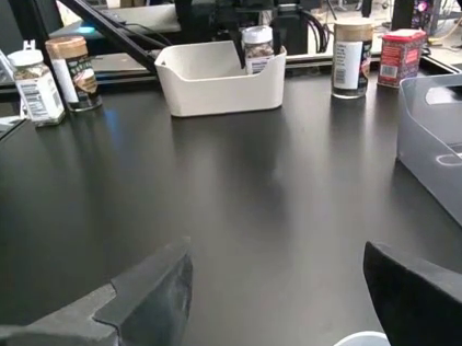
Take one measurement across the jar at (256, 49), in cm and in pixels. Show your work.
True size ~ 4.2 cm
Edge pixels: (244, 51), (272, 48)
Size in pixels = sqrt((272 - 244)**2 + (51 - 48)**2) = 28 px
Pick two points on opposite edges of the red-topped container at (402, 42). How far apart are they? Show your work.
True size ~ 6.8 cm
Edge pixels: (381, 56), (419, 60)
Size in pixels = sqrt((419 - 381)**2 + (60 - 56)**2) = 38 px
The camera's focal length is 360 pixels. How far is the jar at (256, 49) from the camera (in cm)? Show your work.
Distance from the camera = focal length * true size / size in pixels = 360 * 4.2 / 28 = 54.0 cm
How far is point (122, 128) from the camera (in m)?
0.551
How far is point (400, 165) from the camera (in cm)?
39.6
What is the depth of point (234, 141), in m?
0.479
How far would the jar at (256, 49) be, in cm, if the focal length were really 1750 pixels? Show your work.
Distance from the camera = focal length * true size / size in pixels = 1750 * 4.2 / 28 = 262.5 cm
